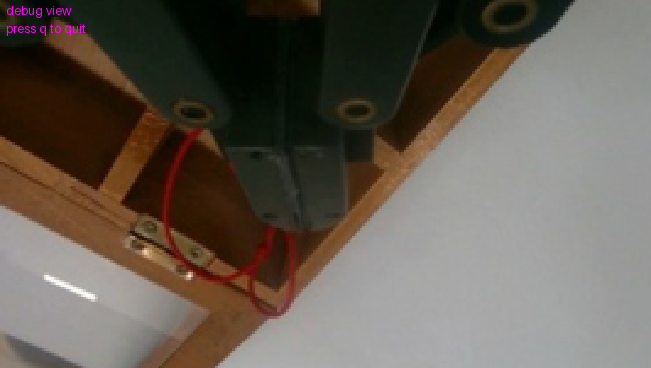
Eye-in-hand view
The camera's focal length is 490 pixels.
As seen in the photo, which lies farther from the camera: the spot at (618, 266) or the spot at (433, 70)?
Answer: spot at (618, 266)
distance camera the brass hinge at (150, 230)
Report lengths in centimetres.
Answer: 15
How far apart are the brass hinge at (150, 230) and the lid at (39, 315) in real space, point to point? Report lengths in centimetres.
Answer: 13
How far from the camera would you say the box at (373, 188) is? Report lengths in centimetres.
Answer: 14
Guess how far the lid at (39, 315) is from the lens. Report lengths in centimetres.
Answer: 23
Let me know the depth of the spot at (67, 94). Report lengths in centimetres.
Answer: 16
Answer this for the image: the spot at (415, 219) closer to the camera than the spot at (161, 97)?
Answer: Nope
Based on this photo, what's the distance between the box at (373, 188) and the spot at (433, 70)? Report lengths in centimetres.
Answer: 4
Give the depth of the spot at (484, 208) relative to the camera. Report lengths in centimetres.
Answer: 20
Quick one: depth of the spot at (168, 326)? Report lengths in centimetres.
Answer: 23
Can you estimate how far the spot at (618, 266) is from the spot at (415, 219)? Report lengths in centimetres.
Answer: 10
